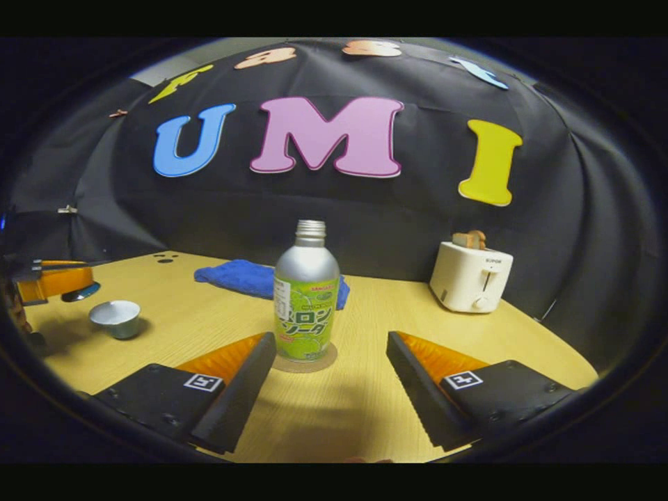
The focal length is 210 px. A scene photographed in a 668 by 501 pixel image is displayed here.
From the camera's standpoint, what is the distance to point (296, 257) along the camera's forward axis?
19.0cm

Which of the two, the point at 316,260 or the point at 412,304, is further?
the point at 412,304

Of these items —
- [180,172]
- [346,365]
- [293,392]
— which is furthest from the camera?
[180,172]

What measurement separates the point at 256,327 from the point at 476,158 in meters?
0.654

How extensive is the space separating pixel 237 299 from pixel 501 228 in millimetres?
695

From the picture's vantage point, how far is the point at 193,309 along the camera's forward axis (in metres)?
0.279

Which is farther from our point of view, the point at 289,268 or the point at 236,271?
the point at 236,271

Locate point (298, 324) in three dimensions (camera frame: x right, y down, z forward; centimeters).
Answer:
(-3.6, 8.3, 19.7)

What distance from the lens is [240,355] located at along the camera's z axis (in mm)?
99

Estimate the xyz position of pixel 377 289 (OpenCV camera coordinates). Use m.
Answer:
(0.101, 0.100, 0.473)

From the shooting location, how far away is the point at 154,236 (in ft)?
1.768

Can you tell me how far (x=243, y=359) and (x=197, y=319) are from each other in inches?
9.17

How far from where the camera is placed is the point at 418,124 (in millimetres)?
385

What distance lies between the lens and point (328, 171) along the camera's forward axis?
1.528ft

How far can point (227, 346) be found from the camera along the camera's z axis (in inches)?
4.21

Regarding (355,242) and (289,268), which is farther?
(355,242)

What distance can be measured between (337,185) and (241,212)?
0.270 m

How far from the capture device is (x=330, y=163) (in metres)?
0.457

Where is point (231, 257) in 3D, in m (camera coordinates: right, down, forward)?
(-0.312, 0.018, 0.588)

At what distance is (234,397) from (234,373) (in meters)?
0.023

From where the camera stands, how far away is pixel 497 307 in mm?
385

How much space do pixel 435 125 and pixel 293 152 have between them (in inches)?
14.62

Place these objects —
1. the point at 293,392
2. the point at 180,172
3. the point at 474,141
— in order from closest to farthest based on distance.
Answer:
1. the point at 293,392
2. the point at 474,141
3. the point at 180,172
